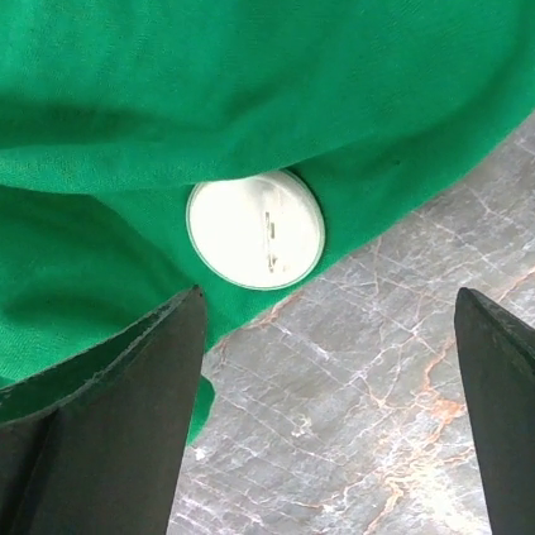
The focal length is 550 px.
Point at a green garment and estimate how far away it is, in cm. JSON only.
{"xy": [51, 72], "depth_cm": 15.2}
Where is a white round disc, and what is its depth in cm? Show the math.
Location: (256, 224)
Edge pixels: (192, 243), (322, 223)
Size in pixels = √((322 − 192)² + (243 − 223)²) = 132 px
Actual size ≈ 4.2 cm
Depth = focal length × actual size / size in pixels = 550 × 4.2 / 132 = 17.5 cm
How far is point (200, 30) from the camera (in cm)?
13.9
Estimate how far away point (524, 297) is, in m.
0.169
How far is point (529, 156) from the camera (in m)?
0.148
